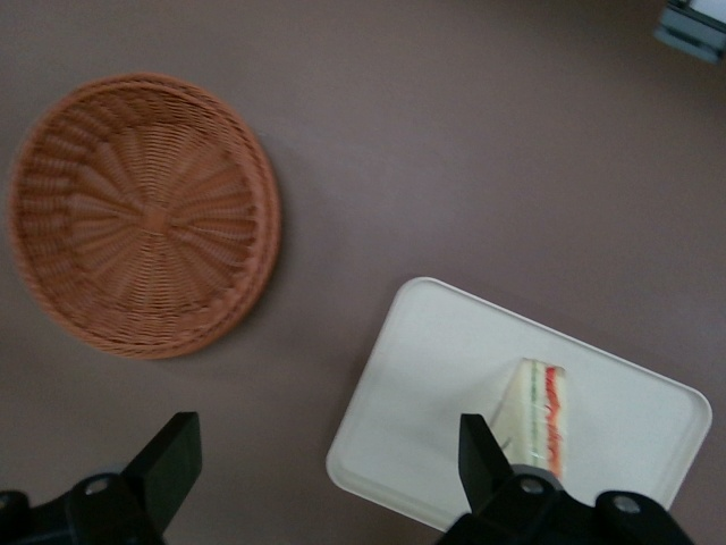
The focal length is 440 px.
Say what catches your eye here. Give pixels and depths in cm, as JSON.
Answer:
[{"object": "sandwich", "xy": [535, 418], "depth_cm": 44.7}]

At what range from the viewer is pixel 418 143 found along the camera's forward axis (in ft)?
1.595

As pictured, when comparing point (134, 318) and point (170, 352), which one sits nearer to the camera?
point (170, 352)

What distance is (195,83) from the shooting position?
0.493 metres

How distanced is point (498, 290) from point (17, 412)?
1.927 ft

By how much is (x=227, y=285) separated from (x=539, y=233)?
1.152 feet

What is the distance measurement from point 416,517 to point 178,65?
1.917 ft

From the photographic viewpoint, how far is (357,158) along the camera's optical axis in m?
0.490

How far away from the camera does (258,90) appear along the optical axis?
1.606 feet

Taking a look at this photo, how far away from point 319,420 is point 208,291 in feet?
0.640

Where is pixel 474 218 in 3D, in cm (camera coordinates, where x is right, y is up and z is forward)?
(12.1, 6.6, 48.9)

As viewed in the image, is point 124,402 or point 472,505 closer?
point 472,505

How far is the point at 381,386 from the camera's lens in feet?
1.651

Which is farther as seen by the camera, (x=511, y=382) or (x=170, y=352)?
(x=511, y=382)

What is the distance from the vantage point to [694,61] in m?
0.468

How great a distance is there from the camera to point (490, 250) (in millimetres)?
490

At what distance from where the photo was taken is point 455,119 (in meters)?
0.483

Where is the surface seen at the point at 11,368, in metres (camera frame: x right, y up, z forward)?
(-0.424, -0.108, 0.524)
